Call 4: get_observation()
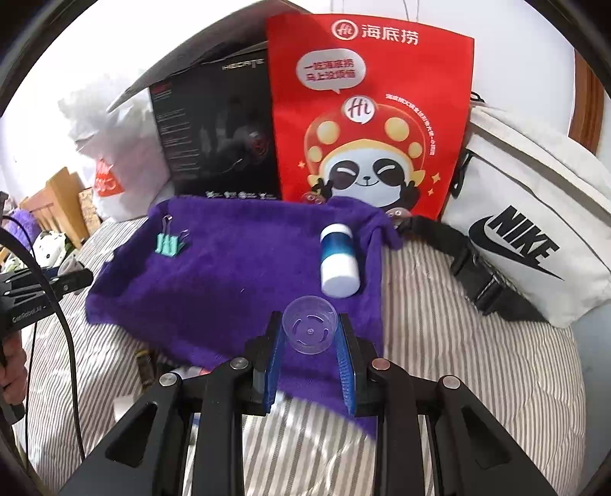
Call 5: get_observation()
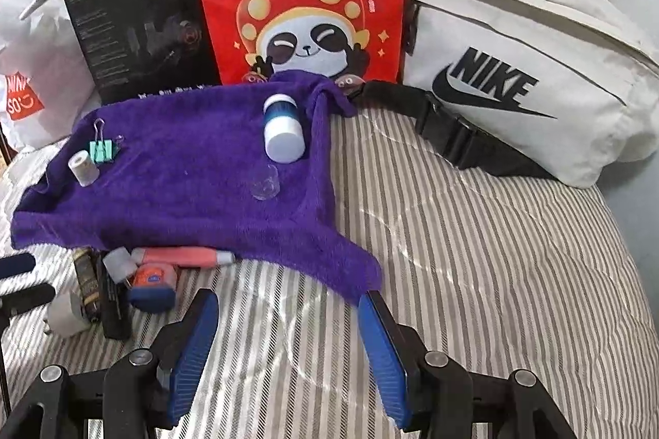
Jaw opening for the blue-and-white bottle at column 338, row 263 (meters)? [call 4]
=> Roughly 0.036 m
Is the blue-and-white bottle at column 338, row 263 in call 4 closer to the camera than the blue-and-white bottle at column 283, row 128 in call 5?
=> Yes
